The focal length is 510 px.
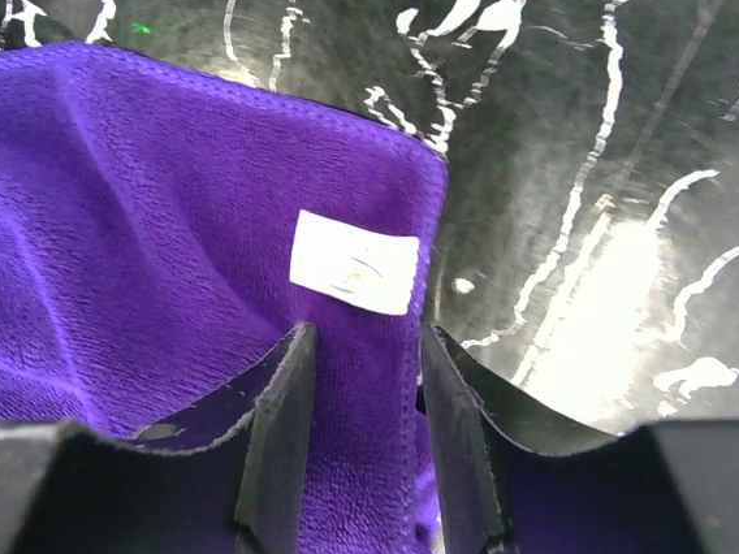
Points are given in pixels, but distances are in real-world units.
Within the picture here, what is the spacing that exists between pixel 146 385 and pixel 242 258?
0.046 metres

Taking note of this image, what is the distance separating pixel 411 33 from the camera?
0.432 ft

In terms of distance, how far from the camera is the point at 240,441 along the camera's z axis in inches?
2.77

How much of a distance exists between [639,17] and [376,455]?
5.36 inches

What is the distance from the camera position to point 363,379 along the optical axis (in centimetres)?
14.8

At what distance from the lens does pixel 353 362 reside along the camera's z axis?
0.148 meters

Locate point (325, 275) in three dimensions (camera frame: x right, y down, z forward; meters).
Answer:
(-0.012, -0.001, 0.145)

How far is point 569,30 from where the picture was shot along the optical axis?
0.129 meters

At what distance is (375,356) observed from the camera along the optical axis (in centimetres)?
14.7

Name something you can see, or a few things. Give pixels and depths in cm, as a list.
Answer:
- white label [353,262]: 14.4 cm
- purple towel [147,213]: 14.4 cm

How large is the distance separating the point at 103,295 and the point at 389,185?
0.086 metres

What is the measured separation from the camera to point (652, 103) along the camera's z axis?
13.4 centimetres

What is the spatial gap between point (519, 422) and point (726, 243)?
10.9cm

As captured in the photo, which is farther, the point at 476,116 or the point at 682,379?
the point at 682,379

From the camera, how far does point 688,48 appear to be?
129 millimetres

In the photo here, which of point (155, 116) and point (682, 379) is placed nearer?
point (155, 116)

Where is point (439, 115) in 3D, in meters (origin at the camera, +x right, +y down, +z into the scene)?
(0.019, -0.044, 0.138)
